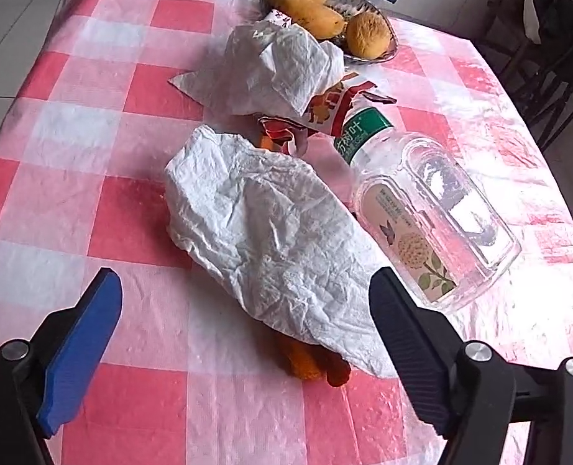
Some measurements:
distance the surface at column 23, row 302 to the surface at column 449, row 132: 352 millimeters
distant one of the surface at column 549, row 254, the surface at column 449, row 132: the surface at column 449, row 132
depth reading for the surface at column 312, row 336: 169 millimeters
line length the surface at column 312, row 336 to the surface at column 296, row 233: 50 millimeters
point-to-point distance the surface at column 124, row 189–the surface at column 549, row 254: 339 millimeters
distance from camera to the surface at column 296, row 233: 185 millimeters
